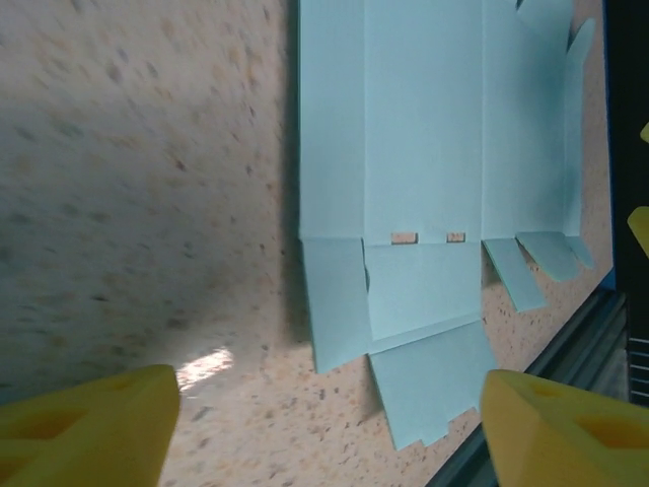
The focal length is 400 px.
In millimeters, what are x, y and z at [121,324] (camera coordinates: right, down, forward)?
(-52, 21, 101)

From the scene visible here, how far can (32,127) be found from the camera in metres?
0.088

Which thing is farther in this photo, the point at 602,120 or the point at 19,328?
the point at 602,120

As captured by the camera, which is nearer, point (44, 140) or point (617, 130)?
point (44, 140)

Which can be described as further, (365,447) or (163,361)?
(365,447)

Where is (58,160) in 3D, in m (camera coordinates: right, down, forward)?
(-0.062, -0.019, 0.091)

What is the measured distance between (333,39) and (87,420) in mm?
139

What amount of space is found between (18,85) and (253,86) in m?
0.061

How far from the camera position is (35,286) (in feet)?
0.291

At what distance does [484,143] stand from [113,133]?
0.645 ft

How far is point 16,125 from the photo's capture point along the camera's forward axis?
0.281ft

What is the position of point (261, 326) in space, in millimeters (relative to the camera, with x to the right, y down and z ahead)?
(-21, 27, 129)

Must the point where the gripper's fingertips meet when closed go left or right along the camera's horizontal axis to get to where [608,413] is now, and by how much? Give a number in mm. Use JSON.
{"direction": "right", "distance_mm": 49}

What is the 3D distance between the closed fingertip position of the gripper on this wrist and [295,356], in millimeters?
48

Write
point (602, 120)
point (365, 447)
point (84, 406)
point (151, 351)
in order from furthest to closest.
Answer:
point (602, 120), point (365, 447), point (151, 351), point (84, 406)

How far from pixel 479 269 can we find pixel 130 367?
185mm

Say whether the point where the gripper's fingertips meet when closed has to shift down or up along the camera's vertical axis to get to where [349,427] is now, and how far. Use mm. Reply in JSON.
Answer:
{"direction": "down", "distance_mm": 40}

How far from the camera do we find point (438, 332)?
195mm

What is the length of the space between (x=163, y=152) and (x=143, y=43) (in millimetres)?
29

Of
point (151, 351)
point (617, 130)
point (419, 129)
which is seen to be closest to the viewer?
point (151, 351)

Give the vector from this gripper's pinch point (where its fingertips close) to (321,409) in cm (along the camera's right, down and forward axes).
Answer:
(-0.2, 2.8, 5.4)

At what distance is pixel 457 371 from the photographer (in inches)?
7.79

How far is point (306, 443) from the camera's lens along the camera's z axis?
0.142 m

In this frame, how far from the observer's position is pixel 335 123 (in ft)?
0.481

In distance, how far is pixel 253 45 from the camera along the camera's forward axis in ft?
0.411

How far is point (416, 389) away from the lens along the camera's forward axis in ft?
0.563
